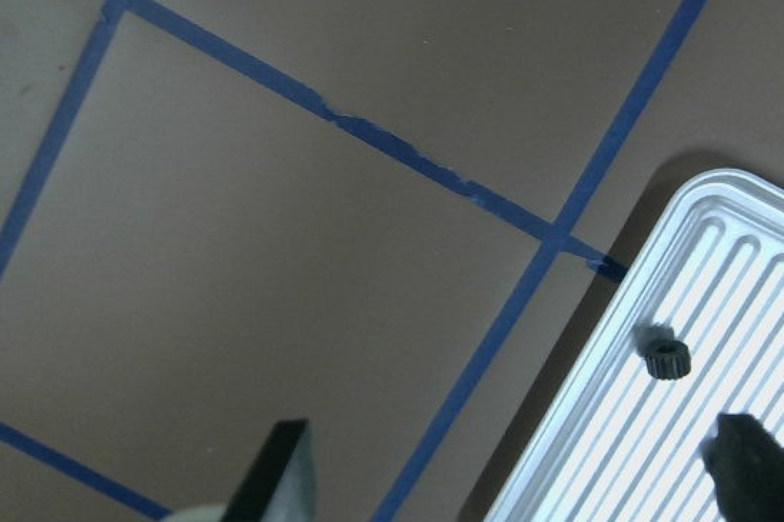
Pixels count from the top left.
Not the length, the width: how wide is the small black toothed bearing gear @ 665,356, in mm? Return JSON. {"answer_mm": 21}
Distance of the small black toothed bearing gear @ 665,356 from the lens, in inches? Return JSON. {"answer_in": 12.5}
